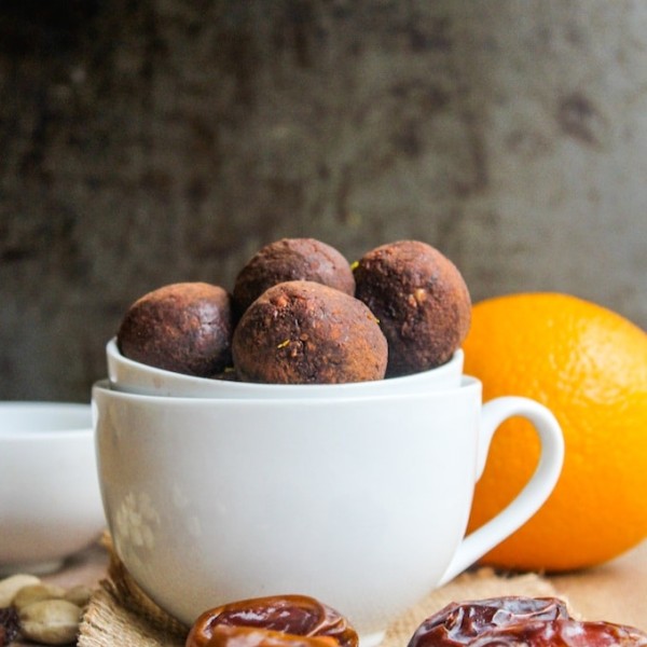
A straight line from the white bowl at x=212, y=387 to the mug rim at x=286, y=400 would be 2.2 cm long.
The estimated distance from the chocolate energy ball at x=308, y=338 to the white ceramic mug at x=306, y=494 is 3.9 cm.
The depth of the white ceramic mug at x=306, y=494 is 36.2 cm.
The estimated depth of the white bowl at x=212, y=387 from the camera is 36.8 cm.
